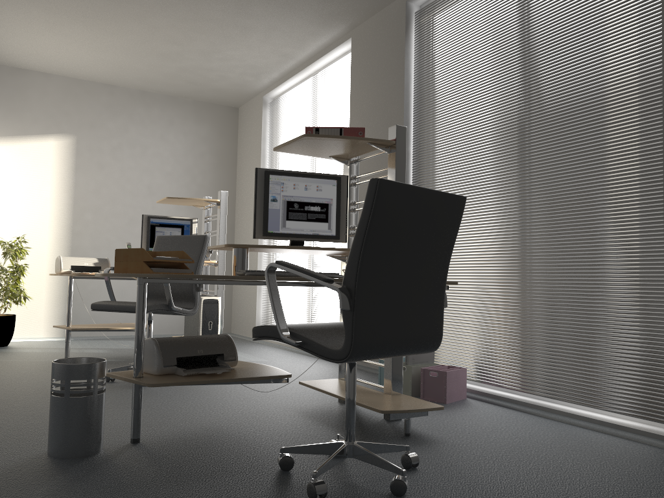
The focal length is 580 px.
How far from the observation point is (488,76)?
379cm

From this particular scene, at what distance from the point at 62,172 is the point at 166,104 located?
4.92 feet

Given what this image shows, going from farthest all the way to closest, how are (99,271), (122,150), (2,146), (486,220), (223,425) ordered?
(122,150) > (2,146) > (99,271) > (486,220) > (223,425)

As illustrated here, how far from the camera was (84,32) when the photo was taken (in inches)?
211

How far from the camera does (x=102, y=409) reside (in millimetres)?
2351

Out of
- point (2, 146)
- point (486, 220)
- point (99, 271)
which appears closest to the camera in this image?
point (486, 220)

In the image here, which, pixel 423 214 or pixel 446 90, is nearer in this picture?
pixel 423 214

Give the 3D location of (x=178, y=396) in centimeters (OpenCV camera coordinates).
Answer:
(-93, 90, 349)

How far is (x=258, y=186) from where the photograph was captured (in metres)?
3.03

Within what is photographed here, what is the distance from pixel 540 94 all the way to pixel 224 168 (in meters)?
4.86

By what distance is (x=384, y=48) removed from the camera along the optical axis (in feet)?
15.5

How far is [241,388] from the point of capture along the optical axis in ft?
12.5

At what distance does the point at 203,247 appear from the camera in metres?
4.26

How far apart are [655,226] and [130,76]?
5.67m

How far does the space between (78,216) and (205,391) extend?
3.82 metres

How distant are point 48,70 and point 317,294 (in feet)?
12.8

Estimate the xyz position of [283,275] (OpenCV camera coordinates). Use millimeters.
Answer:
(-208, 116, 2475)

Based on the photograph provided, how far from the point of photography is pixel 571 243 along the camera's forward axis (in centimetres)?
317

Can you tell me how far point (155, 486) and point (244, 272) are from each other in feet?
2.97

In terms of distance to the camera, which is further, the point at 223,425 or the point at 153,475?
the point at 223,425

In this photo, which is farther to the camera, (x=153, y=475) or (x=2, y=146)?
(x=2, y=146)

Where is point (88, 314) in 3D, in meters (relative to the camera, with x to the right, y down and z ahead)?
(-2.79, 0.75, 6.59)

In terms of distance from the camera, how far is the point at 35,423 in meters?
2.77
